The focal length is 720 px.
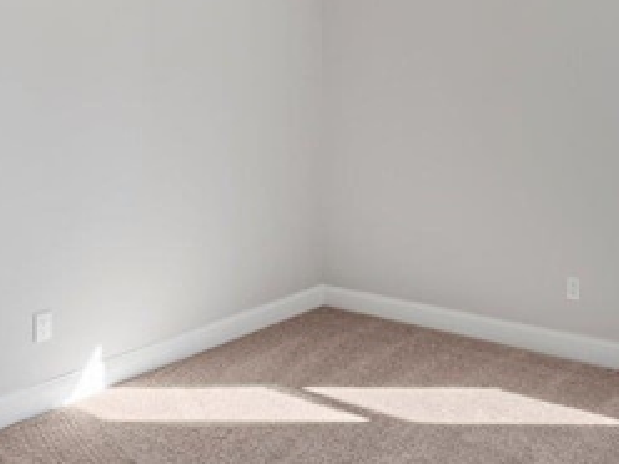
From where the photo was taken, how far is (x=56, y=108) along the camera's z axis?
3323 millimetres

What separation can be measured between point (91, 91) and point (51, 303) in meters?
0.95

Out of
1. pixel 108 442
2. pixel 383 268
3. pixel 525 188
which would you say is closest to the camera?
pixel 108 442

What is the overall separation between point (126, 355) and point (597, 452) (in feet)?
7.24

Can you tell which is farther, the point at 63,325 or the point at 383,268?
the point at 383,268

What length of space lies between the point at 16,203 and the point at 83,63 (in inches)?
26.5

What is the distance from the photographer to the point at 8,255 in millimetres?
3269

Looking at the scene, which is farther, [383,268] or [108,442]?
[383,268]

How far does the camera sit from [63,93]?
3338 millimetres

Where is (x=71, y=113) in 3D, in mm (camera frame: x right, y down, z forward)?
(-1040, -549, 3379)

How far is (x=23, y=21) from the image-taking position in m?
3.16

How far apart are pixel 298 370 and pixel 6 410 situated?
1260 millimetres

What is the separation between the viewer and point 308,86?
14.8ft

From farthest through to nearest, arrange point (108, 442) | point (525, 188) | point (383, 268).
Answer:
point (383, 268), point (525, 188), point (108, 442)

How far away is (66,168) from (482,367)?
2193 millimetres

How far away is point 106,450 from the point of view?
311 cm

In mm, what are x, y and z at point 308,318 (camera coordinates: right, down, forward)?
(20, 499, 4588)

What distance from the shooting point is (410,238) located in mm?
4341

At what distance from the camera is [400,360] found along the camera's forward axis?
12.6ft

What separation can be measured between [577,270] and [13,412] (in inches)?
104

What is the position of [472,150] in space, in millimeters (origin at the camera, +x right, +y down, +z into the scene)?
(923, -458, 3948)

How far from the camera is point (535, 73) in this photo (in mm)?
3603

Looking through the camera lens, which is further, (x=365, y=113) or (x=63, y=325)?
(x=365, y=113)
